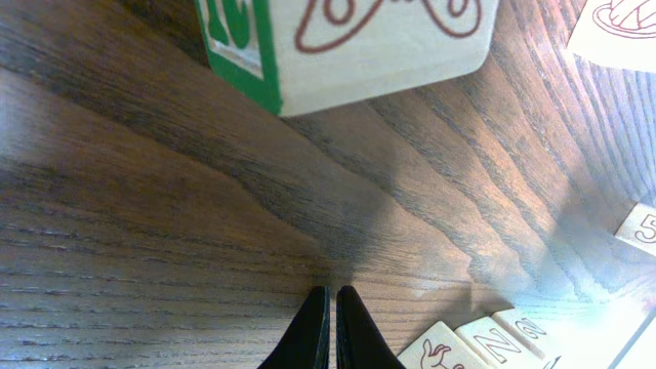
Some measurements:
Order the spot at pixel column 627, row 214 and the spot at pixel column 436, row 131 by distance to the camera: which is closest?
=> The spot at pixel column 436, row 131
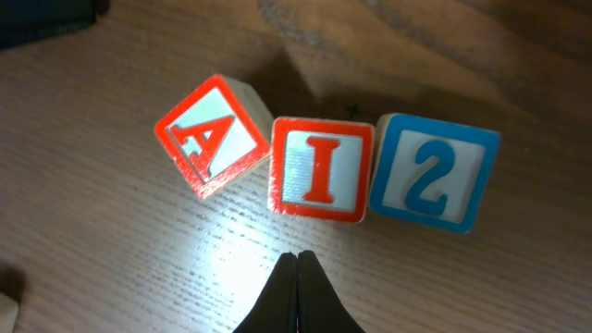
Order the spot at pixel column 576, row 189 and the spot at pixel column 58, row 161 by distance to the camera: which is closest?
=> The spot at pixel column 576, row 189
